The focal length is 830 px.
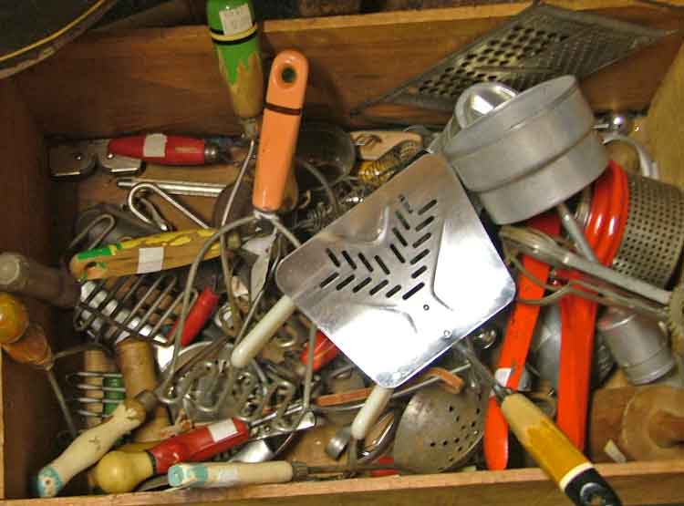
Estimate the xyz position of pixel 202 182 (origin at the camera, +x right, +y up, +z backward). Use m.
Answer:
(-0.16, 0.08, -0.97)

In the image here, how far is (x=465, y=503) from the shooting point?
802 mm

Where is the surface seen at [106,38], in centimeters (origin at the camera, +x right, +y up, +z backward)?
(-23, 21, -82)

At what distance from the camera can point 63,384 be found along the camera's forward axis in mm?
896

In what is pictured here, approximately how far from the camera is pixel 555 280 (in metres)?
0.81

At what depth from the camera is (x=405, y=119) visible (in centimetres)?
94

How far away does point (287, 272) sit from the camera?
81cm

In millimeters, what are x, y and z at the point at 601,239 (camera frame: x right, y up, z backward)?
(249, 13, -793)

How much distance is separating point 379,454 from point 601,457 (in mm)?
219

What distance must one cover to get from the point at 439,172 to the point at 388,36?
0.14 meters

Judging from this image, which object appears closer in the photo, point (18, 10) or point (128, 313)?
point (18, 10)

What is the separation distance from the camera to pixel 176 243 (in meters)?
0.86

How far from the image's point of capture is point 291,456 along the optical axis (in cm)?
89

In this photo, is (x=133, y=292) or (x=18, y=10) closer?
(x=18, y=10)

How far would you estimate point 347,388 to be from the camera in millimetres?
867

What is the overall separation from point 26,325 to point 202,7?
365 mm

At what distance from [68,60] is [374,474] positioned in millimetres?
523

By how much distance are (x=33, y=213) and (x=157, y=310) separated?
0.56 ft

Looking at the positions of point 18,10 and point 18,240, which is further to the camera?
point 18,240

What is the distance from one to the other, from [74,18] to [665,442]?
64cm

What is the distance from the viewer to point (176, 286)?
2.97 ft
